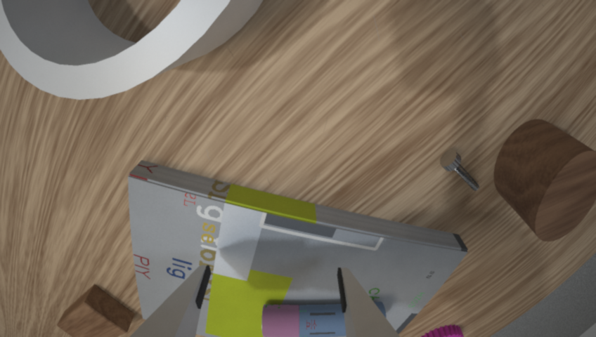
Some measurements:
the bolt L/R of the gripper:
right
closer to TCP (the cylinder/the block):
the cylinder
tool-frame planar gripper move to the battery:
1.4 centimeters right, 3.7 centimeters down
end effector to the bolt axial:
1.6 centimeters
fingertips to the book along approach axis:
1.2 centimeters
